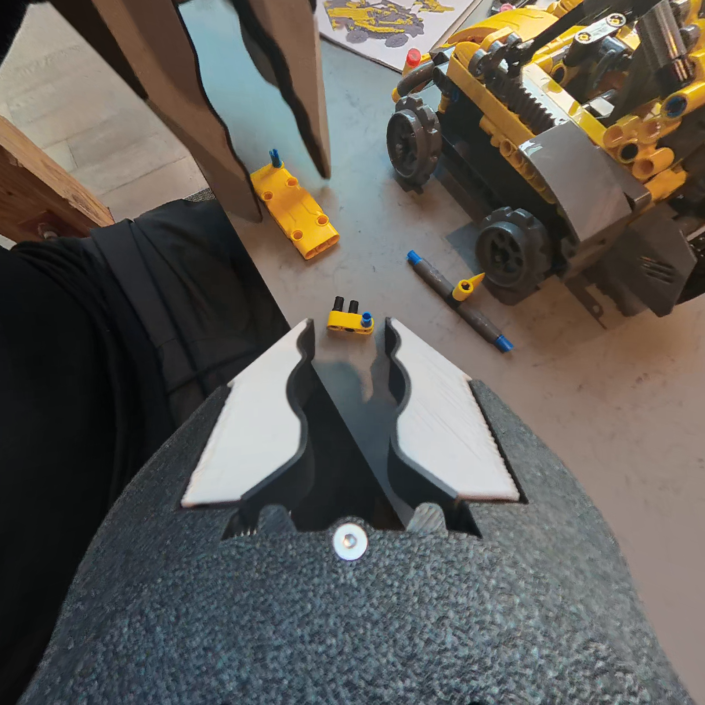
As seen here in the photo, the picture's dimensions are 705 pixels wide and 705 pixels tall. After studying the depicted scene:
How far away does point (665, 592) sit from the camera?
121 millimetres

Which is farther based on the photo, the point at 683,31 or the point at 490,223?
the point at 490,223

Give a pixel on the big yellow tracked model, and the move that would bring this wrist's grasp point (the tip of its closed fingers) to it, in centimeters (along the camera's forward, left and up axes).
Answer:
(572, 133), offset (-4.7, -7.9, 6.4)

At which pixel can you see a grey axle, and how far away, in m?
(458, 306), 0.152 m

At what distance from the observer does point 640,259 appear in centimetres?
12.2

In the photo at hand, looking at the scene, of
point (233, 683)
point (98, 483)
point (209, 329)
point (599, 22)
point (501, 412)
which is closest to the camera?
point (233, 683)

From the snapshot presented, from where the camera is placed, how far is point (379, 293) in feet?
0.525

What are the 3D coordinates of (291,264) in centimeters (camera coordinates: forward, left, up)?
(16.6, 3.4, 5.0)

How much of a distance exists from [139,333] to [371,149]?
0.218 metres

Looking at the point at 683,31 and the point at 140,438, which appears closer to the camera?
the point at 683,31

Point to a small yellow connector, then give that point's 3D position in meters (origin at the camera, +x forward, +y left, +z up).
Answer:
(349, 320), at (0.147, 0.002, 0.016)

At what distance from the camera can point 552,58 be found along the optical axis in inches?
4.98

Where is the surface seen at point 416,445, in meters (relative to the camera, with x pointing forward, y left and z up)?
(0.075, -0.016, -0.023)

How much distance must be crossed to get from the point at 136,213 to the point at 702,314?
4.320 ft

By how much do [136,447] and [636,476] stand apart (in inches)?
11.19

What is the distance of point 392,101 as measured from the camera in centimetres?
19.6

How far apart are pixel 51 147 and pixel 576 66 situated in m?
1.660

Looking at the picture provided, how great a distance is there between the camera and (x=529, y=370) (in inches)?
5.78

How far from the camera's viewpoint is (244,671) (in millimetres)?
38

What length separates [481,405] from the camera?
0.086m
